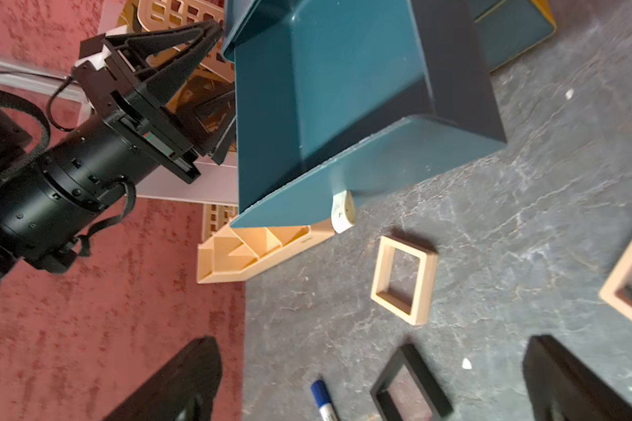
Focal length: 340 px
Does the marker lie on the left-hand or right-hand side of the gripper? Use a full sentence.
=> To grasp the marker, the jaws have to slide left.
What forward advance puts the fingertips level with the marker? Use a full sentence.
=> Counting only the direction the gripper points, the marker is ahead of the jaw tips by 21.4 centimeters.
